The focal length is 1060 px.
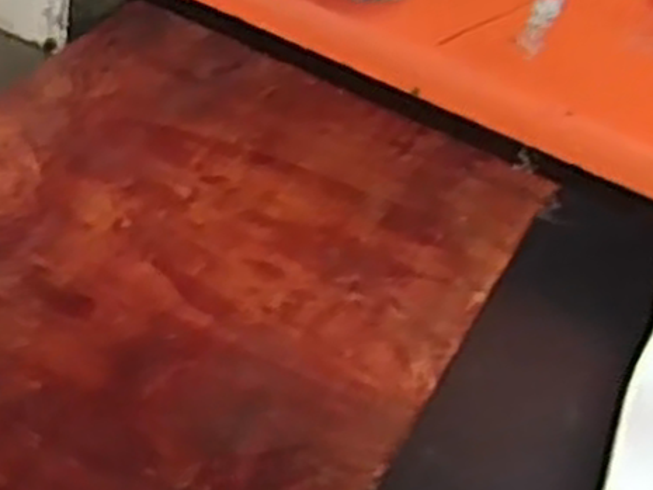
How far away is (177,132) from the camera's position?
84.7cm

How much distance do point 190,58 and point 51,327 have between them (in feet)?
1.14

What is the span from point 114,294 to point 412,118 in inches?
12.72

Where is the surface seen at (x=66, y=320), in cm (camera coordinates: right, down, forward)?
(-17.1, 5.1, 69.1)

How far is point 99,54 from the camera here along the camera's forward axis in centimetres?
92.4

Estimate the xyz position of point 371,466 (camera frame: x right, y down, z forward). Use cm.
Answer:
(2.3, 12.8, 65.6)

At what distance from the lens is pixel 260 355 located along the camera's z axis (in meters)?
0.71

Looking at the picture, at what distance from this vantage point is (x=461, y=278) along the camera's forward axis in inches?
31.09

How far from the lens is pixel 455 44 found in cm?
78.4

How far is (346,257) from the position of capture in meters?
0.79

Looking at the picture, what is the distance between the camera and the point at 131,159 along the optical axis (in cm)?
81.2

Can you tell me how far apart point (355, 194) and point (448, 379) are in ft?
0.58

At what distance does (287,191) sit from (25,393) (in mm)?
267

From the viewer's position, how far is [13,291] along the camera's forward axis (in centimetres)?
69.8

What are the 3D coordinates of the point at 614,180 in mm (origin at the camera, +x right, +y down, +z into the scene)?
(194, -47, 772)

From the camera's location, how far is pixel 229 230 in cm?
77.6

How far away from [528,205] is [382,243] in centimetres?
13.7

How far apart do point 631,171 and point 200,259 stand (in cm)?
29.9
